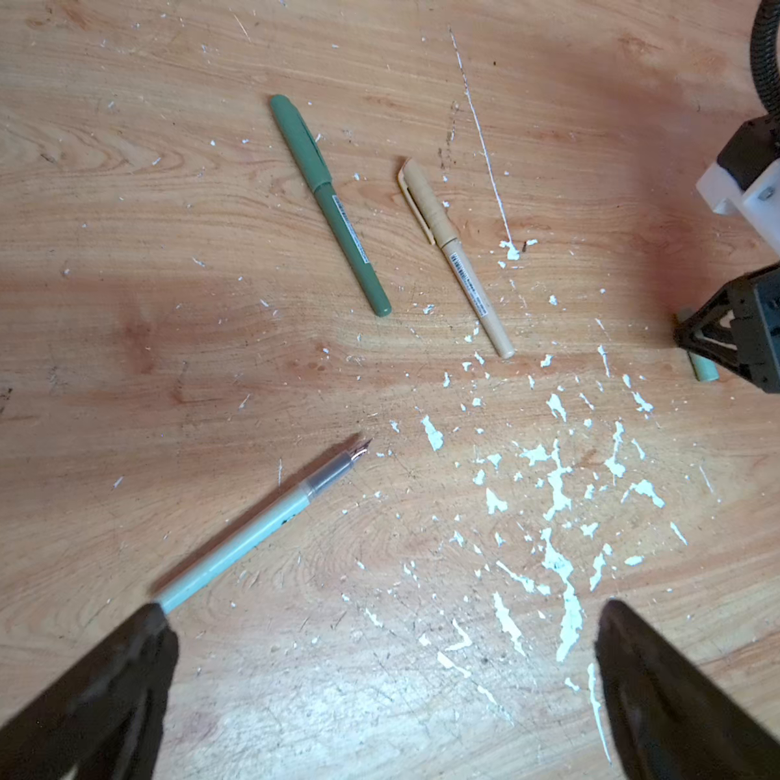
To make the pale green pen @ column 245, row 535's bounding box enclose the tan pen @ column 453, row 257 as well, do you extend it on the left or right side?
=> right
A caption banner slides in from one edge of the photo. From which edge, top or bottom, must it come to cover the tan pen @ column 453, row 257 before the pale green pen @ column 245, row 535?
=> top
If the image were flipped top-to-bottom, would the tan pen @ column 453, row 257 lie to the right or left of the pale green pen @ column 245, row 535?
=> right
